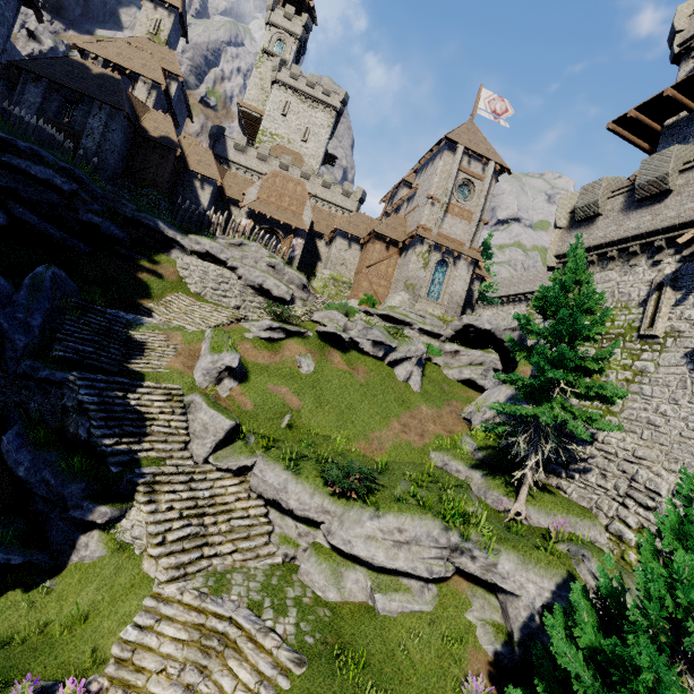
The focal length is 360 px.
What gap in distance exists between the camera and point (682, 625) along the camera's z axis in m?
4.71

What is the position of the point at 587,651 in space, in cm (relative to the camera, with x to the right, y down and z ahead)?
(355, 451, 538)

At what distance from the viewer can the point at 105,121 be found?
2507 centimetres

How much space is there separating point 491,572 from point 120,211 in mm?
25914

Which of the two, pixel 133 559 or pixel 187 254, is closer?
pixel 133 559

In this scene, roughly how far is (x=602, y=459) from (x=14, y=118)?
32.9 meters

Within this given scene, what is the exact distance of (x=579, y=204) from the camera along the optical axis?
18367 mm

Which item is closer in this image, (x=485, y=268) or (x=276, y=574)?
(x=276, y=574)

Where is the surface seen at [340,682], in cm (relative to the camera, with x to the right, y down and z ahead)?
(-15, 717, 777)

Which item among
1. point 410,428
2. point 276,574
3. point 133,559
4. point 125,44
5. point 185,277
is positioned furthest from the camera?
point 125,44

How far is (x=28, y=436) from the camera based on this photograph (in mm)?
11549

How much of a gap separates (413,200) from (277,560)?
110 ft

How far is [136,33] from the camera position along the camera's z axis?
118 ft

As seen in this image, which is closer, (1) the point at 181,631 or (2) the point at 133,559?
(1) the point at 181,631

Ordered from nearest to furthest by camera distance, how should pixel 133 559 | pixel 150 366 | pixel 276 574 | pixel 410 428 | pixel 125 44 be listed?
pixel 133 559 < pixel 276 574 < pixel 150 366 < pixel 410 428 < pixel 125 44

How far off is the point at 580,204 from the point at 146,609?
77.2 feet

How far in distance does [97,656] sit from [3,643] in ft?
7.51

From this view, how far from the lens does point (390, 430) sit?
61.0ft

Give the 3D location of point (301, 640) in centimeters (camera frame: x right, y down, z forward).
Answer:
(-110, 706, 875)

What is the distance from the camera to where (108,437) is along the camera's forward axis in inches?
460

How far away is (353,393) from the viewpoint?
19803mm

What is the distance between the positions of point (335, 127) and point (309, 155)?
12.4 metres

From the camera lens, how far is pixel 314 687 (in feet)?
24.8
